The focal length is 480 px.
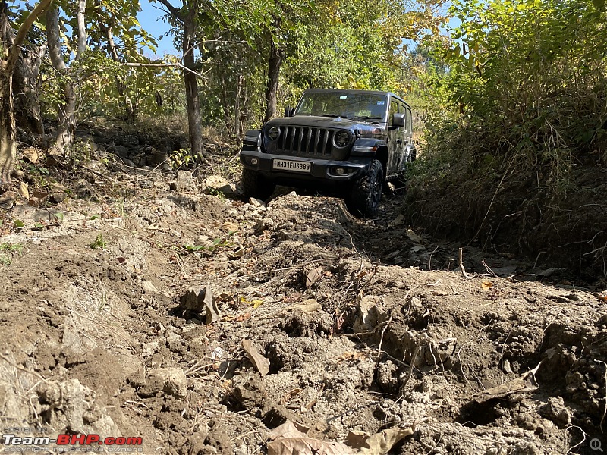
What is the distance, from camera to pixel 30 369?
7.19ft

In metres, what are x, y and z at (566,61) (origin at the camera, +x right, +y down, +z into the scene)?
(2.98, -1.88, 5.43)

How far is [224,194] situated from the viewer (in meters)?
7.59

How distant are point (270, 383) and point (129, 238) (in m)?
2.47

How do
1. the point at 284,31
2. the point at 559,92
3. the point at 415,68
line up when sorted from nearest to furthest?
the point at 559,92
the point at 284,31
the point at 415,68

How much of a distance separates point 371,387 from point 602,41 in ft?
15.1

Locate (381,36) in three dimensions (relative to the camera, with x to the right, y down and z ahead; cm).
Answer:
(253, -622, 1558)

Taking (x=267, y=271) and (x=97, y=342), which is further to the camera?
(x=267, y=271)

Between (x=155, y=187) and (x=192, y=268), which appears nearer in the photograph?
(x=192, y=268)

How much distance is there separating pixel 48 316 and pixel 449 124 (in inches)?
241

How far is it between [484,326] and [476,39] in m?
4.94

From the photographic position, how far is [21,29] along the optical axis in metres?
5.02

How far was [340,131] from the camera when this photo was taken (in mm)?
6648

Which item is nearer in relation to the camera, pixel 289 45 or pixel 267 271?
pixel 267 271

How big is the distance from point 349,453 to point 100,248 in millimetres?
2862

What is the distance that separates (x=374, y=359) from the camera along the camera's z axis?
297cm

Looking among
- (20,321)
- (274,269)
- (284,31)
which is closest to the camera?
(20,321)

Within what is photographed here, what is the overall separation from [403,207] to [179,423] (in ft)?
17.3

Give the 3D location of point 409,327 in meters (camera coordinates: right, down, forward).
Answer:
(0.68, 0.64, 3.06)

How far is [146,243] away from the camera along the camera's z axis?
4.96 metres

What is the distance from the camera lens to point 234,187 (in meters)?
7.96

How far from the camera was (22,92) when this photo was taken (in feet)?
19.1

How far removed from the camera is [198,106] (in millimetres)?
9078
